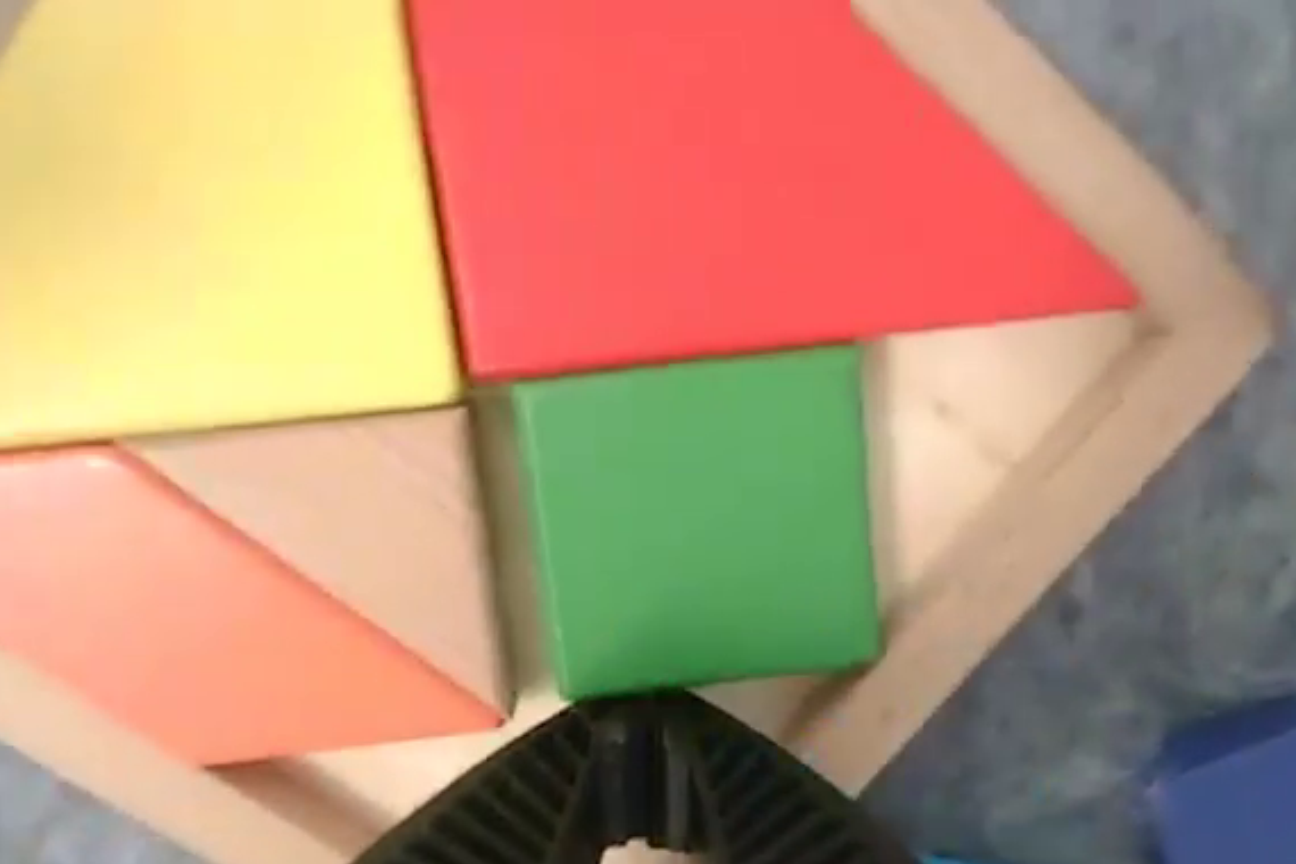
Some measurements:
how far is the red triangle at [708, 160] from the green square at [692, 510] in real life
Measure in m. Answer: 0.035 m
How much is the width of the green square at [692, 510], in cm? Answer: 3.6 cm
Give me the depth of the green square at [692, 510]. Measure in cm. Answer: 10.9 cm
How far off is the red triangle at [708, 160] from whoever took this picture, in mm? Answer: 100 mm
